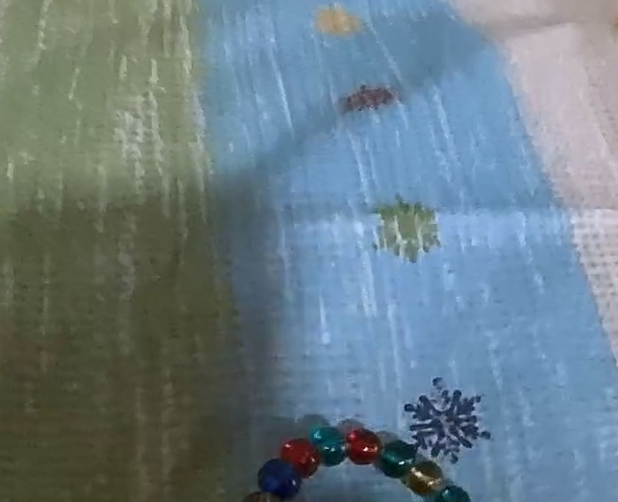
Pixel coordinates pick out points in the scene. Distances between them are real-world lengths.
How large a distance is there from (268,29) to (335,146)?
7.2cm

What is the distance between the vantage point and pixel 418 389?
15.2 cm

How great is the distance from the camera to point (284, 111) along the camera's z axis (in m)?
0.205

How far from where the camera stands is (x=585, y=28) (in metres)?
0.257

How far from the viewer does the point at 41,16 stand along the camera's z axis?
0.233 m

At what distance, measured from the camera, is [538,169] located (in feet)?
0.653

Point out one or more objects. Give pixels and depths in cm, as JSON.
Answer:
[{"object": "striped cloth", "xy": [94, 158], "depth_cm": 18.8}]

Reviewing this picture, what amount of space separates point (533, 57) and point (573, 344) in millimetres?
134

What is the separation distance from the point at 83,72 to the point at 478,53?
0.156 meters

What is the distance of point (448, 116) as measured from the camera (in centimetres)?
20.8

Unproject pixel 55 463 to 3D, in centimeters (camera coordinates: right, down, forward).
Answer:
(-6.4, 5.1, 13.2)

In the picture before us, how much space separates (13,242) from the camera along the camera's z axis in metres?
0.167

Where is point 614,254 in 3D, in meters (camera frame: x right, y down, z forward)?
(0.104, -0.004, 0.183)

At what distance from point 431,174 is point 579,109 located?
8.3cm

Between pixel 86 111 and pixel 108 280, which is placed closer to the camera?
pixel 108 280

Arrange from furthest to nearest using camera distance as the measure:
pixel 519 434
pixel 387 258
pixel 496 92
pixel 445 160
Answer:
pixel 496 92 > pixel 445 160 > pixel 387 258 > pixel 519 434

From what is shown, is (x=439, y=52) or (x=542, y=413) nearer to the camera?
(x=542, y=413)

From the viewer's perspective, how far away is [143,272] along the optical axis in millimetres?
165
